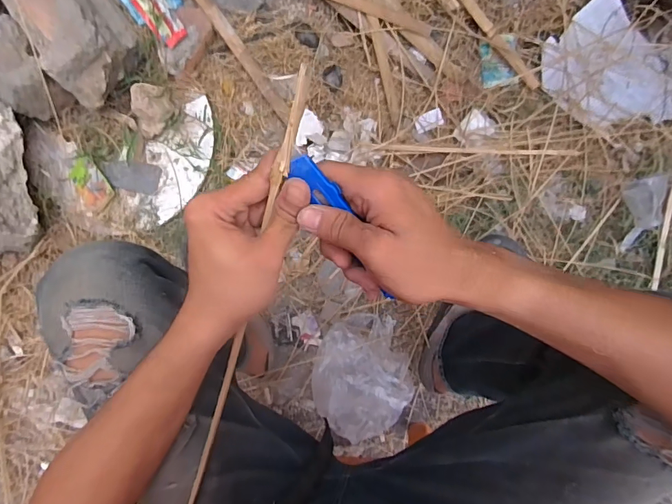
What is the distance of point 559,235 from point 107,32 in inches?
34.34

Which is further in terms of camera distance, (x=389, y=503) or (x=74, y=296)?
(x=389, y=503)

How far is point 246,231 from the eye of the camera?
1.045 feet

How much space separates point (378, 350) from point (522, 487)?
0.422 meters

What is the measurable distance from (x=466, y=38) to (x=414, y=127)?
0.632 feet

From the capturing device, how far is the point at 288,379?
0.842 metres

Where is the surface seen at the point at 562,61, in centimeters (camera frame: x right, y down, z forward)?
(39.7, -33.4, 78.1)

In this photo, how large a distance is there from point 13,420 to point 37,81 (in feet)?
2.128

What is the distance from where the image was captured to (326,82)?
837mm

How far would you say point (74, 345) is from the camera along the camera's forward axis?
1.092 feet

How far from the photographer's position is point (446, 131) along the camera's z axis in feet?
2.701

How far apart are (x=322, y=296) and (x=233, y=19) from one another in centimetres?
56.5

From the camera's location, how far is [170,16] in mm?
799

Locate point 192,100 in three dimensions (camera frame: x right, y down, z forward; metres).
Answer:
(-0.284, -0.296, 0.830)

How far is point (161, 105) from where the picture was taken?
0.811 m

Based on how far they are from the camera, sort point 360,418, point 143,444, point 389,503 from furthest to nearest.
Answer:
point 360,418 > point 389,503 > point 143,444

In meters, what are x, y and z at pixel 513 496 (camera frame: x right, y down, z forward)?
(0.163, 0.227, 0.388)

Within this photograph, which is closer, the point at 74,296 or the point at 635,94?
the point at 74,296

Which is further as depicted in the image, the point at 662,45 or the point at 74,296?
the point at 662,45

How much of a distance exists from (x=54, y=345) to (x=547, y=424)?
1.392 feet

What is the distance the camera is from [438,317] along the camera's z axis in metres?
0.780

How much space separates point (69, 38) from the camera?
68.2 centimetres

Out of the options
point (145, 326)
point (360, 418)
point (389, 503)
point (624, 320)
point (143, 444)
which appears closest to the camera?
point (624, 320)
